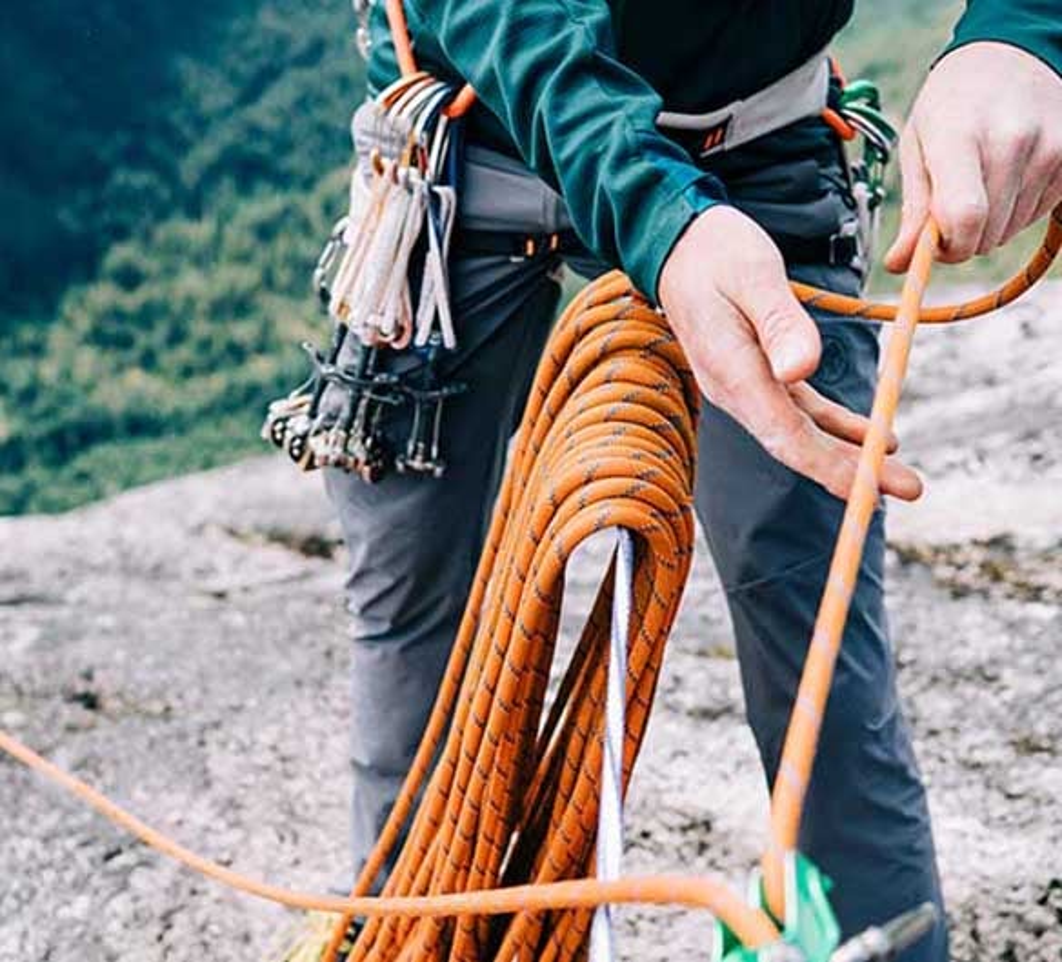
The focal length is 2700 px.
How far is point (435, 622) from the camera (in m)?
2.532
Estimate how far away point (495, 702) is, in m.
2.024
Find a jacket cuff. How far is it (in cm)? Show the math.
Position in the image: (668, 231)
Endpoints: (633, 282), (708, 175)
Size in the image = sqrt((708 - 633)^2 + (282 - 175)^2) = 131 px
Physical size: about 9.0 cm
Depth = focal length * physical size / size in the image = 2700 * 9.0 / 131 = 185.5 cm
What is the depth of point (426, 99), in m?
2.360
